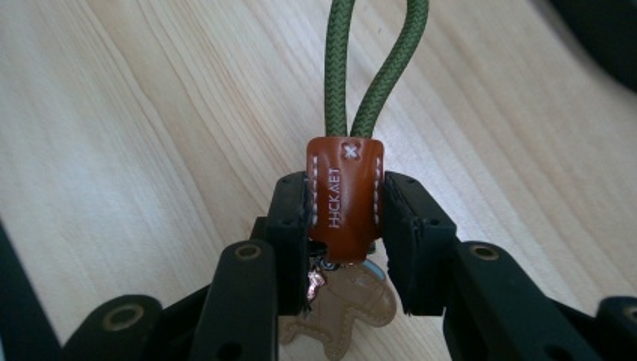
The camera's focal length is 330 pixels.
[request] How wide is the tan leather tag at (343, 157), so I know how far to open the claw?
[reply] Probably around 1.8 cm.
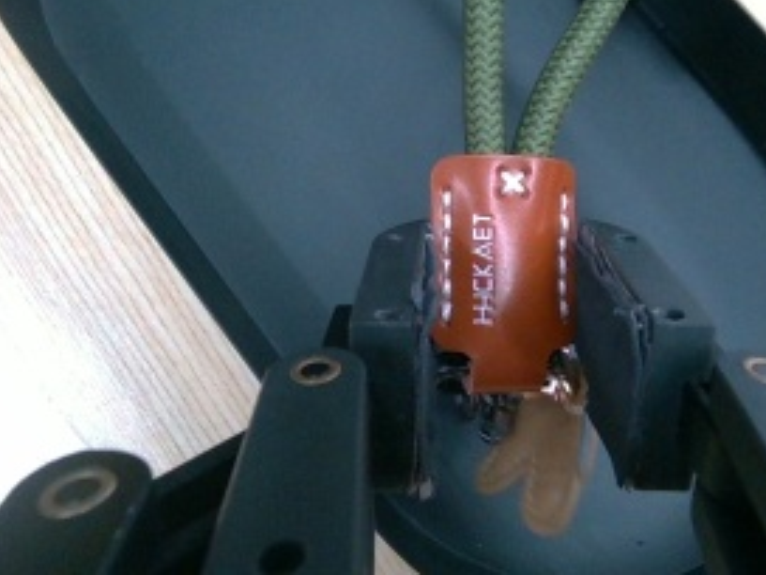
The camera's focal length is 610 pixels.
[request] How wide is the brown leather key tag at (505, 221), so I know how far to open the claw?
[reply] Probably around 2.0 cm.
